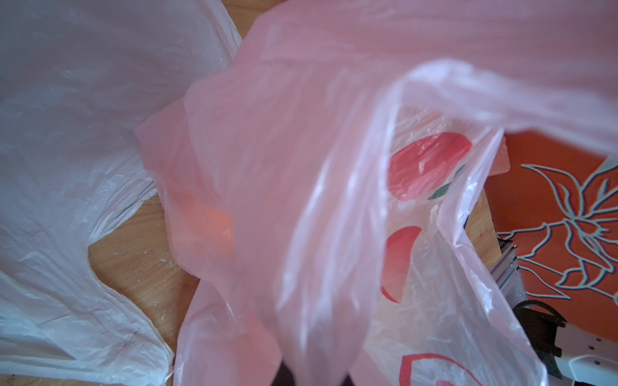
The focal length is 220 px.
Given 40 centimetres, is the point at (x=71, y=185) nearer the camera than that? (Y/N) Y
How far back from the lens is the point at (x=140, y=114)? About 22.0 centimetres
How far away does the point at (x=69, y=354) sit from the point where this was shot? About 18.8 centimetres
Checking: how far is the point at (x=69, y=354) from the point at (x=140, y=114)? About 21.1 centimetres
